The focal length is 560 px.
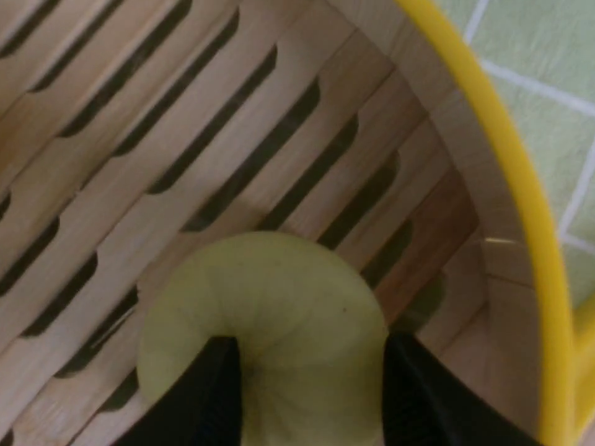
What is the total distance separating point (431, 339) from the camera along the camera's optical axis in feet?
0.471

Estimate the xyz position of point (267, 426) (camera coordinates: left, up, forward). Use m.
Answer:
(0.006, -0.042, 0.116)

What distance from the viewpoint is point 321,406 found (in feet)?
0.382

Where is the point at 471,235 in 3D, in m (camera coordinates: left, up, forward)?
(-0.044, -0.003, 0.145)

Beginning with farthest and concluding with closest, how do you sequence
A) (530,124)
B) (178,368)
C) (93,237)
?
(530,124), (93,237), (178,368)

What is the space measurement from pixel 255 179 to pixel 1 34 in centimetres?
7.5

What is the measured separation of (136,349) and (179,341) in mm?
29

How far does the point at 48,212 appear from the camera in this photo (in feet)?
0.466

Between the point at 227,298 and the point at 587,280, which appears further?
the point at 587,280

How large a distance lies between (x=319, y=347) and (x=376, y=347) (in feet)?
0.041

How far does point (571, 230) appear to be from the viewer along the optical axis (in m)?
0.162

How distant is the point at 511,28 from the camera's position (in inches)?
6.69

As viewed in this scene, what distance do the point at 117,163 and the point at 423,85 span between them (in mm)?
80

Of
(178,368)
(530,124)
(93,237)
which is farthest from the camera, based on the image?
(530,124)

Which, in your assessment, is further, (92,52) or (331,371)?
(92,52)

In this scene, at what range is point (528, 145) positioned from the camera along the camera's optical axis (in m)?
0.166

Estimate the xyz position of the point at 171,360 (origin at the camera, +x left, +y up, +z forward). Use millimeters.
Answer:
(26, -29, 117)

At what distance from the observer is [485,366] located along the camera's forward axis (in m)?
0.145

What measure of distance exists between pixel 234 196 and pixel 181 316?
0.038 m

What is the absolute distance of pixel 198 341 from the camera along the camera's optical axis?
0.117 m

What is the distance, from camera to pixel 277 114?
0.474ft

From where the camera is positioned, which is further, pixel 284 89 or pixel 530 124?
pixel 530 124

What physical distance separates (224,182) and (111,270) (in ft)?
0.119
